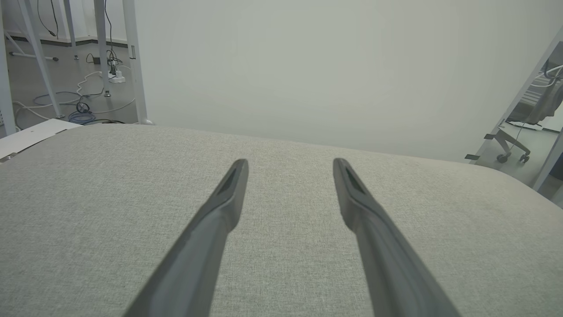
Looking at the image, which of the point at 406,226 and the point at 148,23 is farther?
the point at 148,23

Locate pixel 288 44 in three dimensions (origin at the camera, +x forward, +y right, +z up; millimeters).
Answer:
(572, 21, 284)

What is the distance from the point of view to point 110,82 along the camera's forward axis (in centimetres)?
155.6

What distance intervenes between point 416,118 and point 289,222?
25.82 inches

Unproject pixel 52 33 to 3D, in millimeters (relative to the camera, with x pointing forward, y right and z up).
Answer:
(1947, -2232, 1147)

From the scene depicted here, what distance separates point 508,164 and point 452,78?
1542 millimetres

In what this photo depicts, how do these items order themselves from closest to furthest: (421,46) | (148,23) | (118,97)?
(148,23) < (421,46) < (118,97)

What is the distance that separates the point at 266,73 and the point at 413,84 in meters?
0.44

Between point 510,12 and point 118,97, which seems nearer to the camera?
point 510,12

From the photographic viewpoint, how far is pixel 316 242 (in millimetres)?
242

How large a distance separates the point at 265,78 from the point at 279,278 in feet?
1.75

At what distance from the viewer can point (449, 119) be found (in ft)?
2.34

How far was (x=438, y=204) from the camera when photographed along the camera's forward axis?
34.1 cm

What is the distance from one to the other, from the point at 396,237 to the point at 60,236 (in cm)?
29.2

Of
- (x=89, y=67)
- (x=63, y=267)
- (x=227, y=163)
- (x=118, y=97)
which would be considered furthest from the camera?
(x=89, y=67)

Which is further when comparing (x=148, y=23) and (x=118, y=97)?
(x=118, y=97)

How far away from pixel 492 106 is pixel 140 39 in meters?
1.10

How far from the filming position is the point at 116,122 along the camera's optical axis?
3.508 feet

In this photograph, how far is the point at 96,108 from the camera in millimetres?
1203

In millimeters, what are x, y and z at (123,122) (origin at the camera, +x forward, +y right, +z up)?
(1101, -821, 147)

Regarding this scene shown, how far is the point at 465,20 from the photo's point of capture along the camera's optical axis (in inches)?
21.67

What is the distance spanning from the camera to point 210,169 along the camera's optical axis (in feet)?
1.05

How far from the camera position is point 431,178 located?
1.368ft
